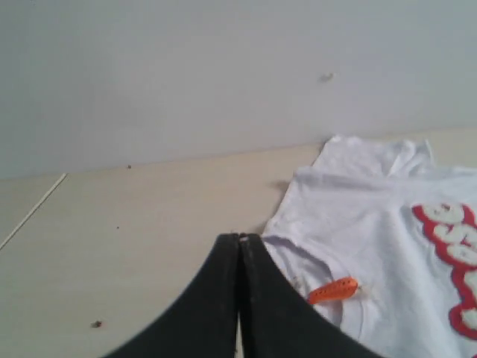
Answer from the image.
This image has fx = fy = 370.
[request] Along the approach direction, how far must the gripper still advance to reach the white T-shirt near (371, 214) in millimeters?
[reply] 322 millimeters
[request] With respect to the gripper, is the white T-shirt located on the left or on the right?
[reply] Right
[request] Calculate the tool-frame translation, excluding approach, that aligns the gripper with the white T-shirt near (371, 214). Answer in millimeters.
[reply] 172 millimeters right, 158 millimeters down
